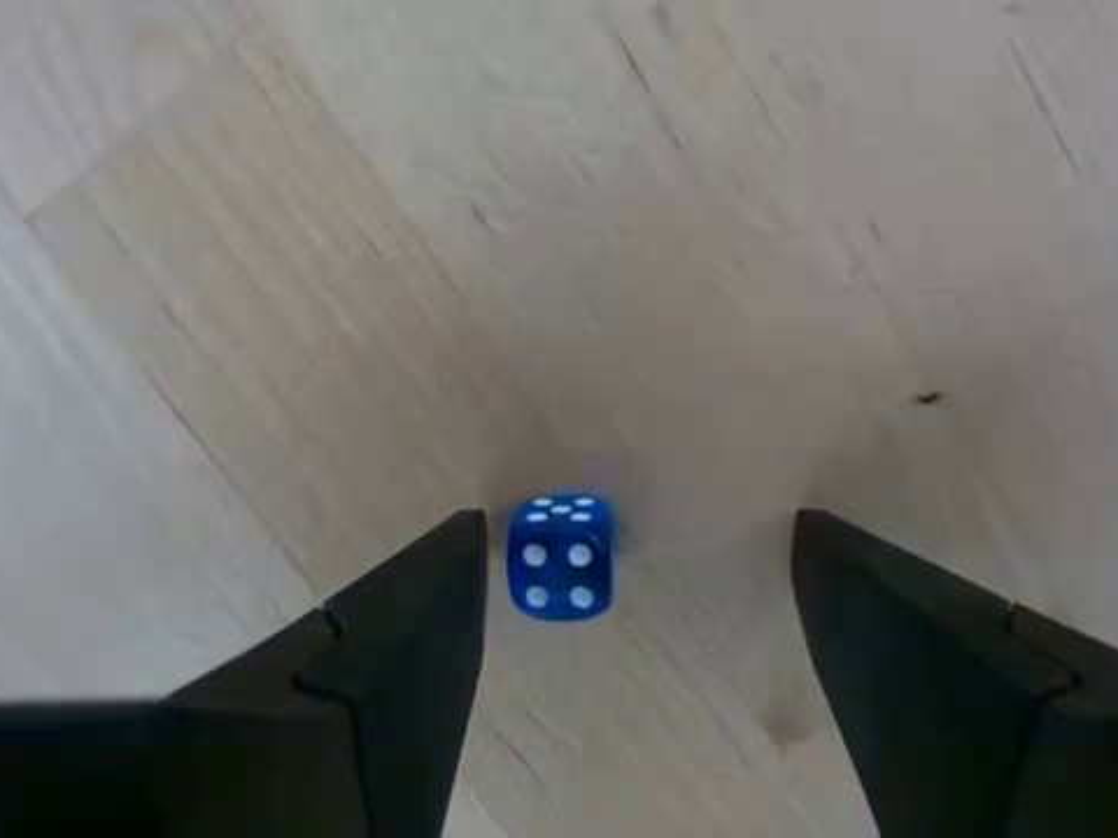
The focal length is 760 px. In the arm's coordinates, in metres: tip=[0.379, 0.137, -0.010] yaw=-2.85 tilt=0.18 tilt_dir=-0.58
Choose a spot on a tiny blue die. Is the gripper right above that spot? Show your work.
Tiny blue die: at (564, 559)
Spot straight below the gripper: (649, 546)
Error right in the image ≈ -0.011 m
Error up in the image ≈ 0.002 m
Image right, in the arm's axes = (cos(yaw), sin(yaw)) = (cos(-2.85), sin(-2.85)) = (-0.958, -0.287)
Image up, in the arm's axes = (-sin(yaw), cos(yaw)) = (0.287, -0.958)
Move = error right * image right + error up * image up = -0.011 * (-0.958, -0.287) + 0.002 * (0.287, -0.958) = (0.011, 0.001) m
Goal = tip + move = (0.379, 0.137) + (0.011, 0.001) = (0.390, 0.138) m
Distance to move = sqrt(0.011^2 + 0.001^2) = 0.011 m
Lined up (within 0.02 m)? 0.011 < 0.02, so yes
